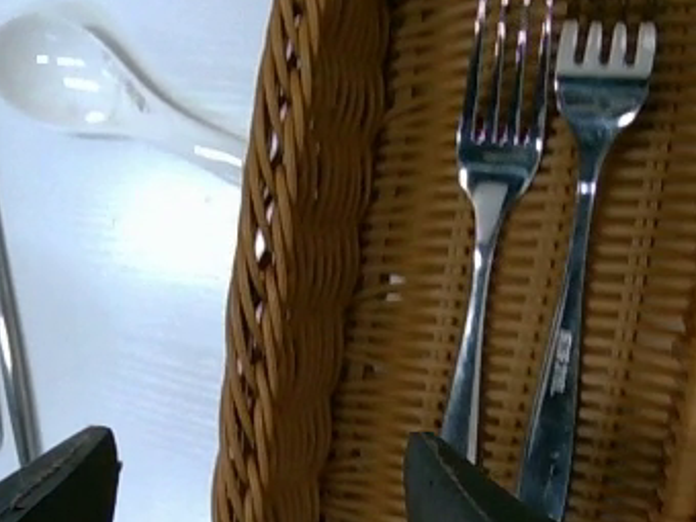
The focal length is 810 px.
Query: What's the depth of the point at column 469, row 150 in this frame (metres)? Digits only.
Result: 0.267
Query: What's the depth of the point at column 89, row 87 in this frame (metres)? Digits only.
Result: 0.315
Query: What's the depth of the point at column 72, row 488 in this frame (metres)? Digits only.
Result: 0.115
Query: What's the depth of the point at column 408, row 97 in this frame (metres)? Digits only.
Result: 0.278
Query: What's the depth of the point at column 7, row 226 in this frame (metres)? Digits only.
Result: 0.336
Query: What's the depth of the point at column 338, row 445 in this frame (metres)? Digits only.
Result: 0.280
